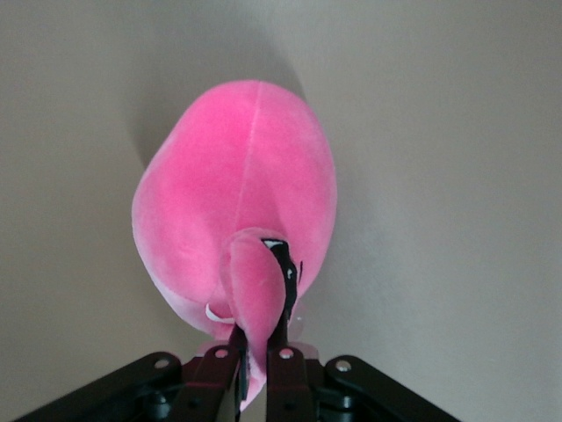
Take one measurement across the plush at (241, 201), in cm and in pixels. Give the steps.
Real size ≈ 14.6 cm
Opposite edges: (184, 319), (293, 94)
Size in the image = √((293 - 184)² + (319 - 94)²) = 250 px
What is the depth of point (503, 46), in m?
0.25
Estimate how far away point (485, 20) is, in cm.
24.7
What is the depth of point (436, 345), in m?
0.37
